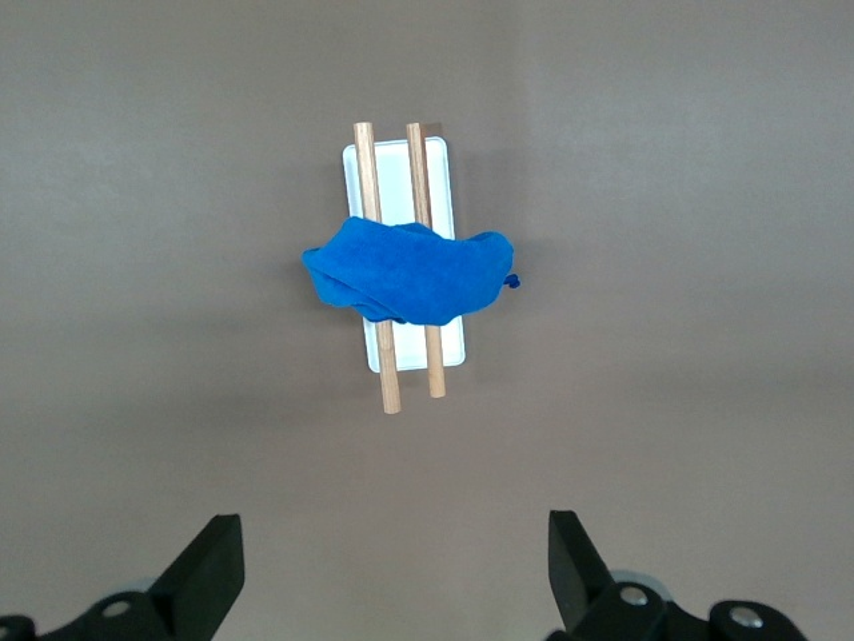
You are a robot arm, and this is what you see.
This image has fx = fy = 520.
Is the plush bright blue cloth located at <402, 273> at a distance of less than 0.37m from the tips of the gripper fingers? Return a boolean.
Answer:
true
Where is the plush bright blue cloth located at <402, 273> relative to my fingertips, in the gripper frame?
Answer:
0.012m to the left, 0.082m up and 0.242m forward
